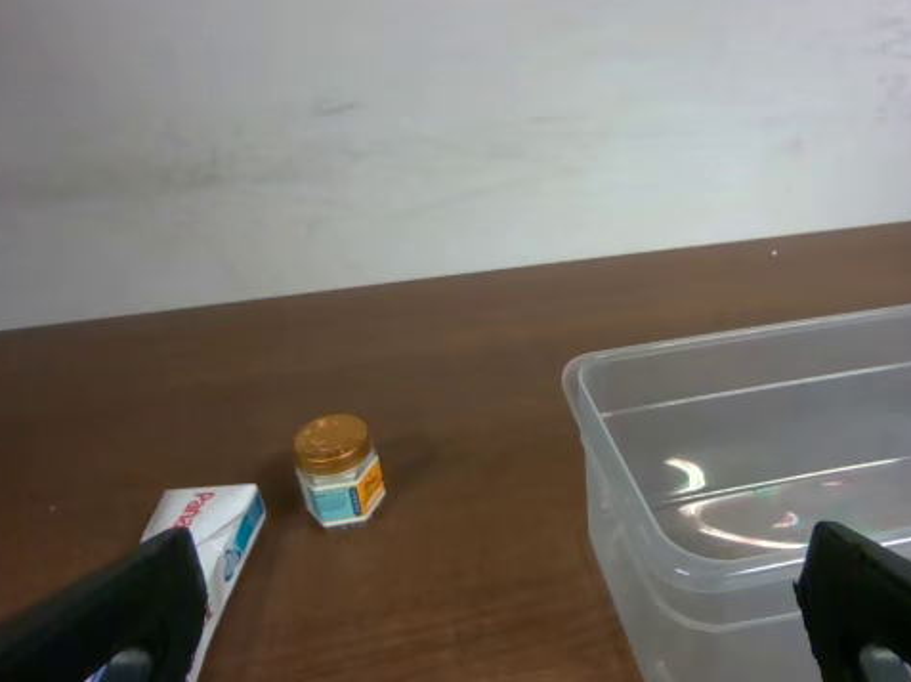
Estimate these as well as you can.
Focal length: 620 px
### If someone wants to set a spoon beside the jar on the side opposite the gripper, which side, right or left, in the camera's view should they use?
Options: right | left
left

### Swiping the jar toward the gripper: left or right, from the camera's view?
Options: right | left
right

